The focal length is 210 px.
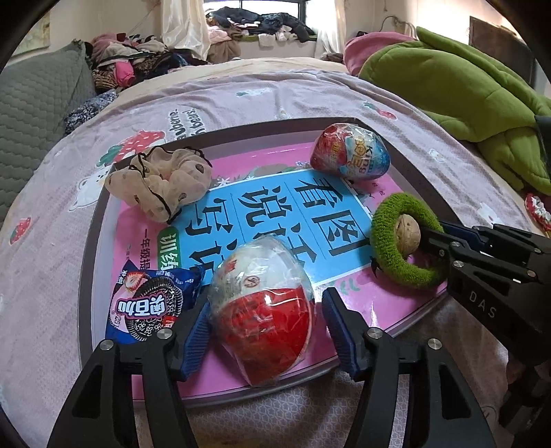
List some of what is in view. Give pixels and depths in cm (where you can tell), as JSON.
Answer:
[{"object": "cream spotted scrunchie", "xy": [162, 179]}, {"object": "grey tray", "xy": [90, 248], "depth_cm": 12.2}, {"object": "blue Oreo packet", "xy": [148, 303], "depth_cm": 10.1}]

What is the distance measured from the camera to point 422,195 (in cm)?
17.2

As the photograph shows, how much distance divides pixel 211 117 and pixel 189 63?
5.649 ft

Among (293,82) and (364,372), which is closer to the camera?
(364,372)

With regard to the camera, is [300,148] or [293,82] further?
[293,82]

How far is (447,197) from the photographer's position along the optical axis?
0.194m

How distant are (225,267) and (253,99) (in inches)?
14.36

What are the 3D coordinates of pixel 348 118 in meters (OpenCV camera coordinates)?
(0.097, -0.151, 0.230)

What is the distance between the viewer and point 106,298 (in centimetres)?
12.0

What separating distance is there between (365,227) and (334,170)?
2.38 inches

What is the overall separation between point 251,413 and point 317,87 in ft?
1.796

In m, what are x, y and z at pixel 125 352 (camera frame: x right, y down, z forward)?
(-0.060, 0.047, 0.062)

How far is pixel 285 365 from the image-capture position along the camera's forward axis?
8.2 cm

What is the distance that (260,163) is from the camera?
211 millimetres

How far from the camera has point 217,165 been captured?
209mm

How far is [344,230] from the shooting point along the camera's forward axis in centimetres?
16.3

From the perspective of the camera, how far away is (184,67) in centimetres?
109.1

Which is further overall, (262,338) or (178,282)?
(178,282)
